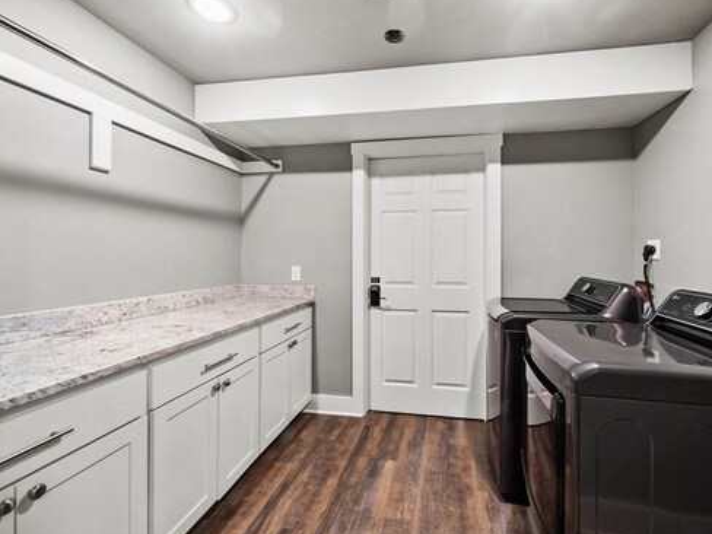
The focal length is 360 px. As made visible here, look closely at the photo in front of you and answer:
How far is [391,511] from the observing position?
69.9 inches

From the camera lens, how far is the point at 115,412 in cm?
123

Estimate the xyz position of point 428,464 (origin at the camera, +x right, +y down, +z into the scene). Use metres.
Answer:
(0.44, 1.17, 2.14)

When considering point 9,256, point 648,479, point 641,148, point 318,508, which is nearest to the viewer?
point 648,479

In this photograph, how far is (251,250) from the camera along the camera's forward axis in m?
3.04

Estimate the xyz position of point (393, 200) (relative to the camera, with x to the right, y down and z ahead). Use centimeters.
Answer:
(31, -53, 282)

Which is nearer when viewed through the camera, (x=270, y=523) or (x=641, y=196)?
(x=270, y=523)

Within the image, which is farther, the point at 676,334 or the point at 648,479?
the point at 676,334

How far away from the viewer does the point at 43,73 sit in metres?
1.44

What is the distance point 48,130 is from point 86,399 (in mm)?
1182

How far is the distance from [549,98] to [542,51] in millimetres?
257

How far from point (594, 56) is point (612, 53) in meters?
0.09

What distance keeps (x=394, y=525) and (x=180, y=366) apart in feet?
3.92

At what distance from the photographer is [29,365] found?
1.19m

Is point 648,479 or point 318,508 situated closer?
point 648,479

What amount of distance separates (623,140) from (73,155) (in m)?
3.15

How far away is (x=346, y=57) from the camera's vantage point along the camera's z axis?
6.66 ft

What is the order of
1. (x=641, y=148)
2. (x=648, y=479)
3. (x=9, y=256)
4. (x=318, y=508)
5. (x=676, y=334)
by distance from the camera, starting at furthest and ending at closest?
1. (x=641, y=148)
2. (x=318, y=508)
3. (x=9, y=256)
4. (x=676, y=334)
5. (x=648, y=479)

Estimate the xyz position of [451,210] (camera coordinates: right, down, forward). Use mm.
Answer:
(747, -438, 2692)

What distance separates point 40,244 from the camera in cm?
160

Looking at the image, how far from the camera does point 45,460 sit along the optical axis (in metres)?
1.03

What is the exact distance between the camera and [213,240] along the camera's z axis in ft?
8.91

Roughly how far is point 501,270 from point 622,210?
897 mm
